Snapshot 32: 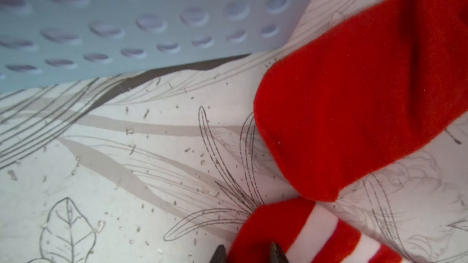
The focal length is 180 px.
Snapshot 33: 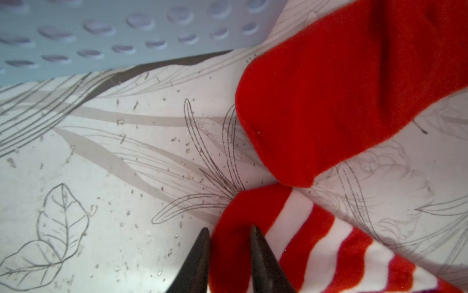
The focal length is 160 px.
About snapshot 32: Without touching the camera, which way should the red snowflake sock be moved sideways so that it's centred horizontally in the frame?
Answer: left
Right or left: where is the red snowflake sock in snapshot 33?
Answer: right
